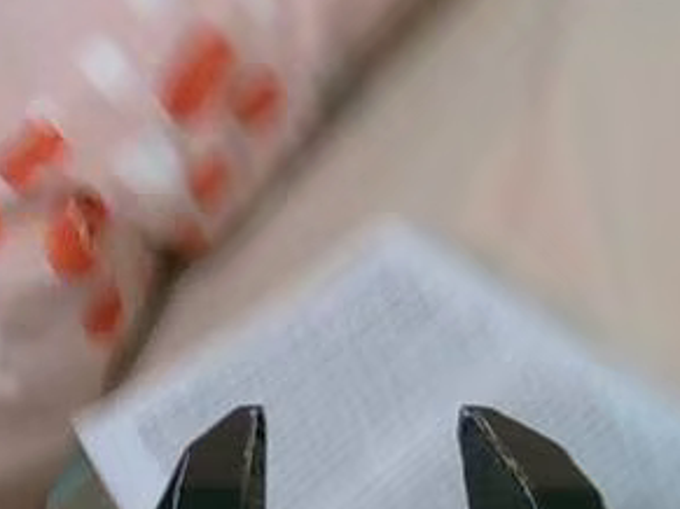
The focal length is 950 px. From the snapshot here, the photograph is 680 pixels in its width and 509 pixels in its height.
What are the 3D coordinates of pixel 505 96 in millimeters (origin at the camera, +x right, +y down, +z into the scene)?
(65, -62, 386)

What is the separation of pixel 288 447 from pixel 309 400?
0.74 inches

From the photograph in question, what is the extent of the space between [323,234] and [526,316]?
11.3 cm

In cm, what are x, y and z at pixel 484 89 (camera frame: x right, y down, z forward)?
(5.9, -6.6, 39.6)

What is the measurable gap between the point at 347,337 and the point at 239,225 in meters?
0.11

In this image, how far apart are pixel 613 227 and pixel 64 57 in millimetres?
227

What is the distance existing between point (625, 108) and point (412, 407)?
5.20 inches

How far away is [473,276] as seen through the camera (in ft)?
1.09

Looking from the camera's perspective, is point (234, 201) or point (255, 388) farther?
point (234, 201)

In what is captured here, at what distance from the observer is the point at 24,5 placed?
40.5 centimetres

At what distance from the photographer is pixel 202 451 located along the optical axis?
98mm

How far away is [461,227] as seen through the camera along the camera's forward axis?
352mm

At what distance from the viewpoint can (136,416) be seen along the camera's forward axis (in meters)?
0.34

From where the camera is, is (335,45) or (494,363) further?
(335,45)

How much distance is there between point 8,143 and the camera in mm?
386

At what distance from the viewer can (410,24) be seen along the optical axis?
45.7 centimetres

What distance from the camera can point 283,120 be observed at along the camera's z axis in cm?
41.7

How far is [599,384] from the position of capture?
0.28m

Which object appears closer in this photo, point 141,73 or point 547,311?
point 547,311

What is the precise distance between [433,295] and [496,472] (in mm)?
237

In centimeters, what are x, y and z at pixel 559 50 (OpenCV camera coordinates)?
(8.6, -8.0, 38.6)
